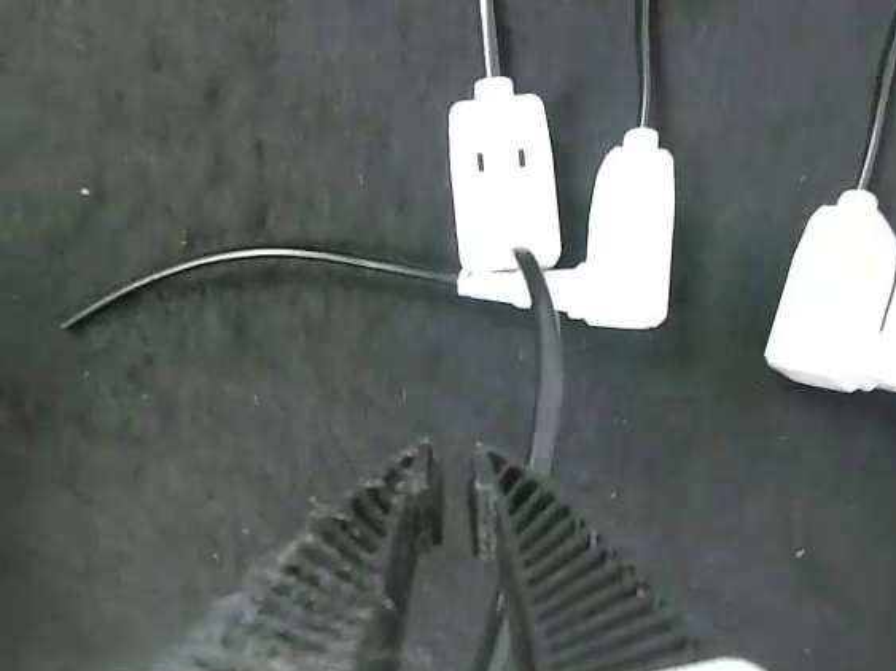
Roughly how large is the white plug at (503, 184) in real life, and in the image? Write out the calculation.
Real size ≈ 5.5 cm
Opposite edges: (493, 76), (511, 270)
Apparent size = √((511 - 493)² + (270 - 76)²) = 195 px
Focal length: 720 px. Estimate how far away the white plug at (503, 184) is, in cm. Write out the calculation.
Depth = focal length · real size / apparent size = 720 · 5.5 / 195 = 20.3 cm
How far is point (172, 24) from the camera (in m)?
0.222
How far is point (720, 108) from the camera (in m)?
0.225
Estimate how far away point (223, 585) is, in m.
0.227
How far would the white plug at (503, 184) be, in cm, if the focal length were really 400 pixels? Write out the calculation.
Depth = focal length · real size / apparent size = 400 · 5.5 / 195 = 11.3 cm
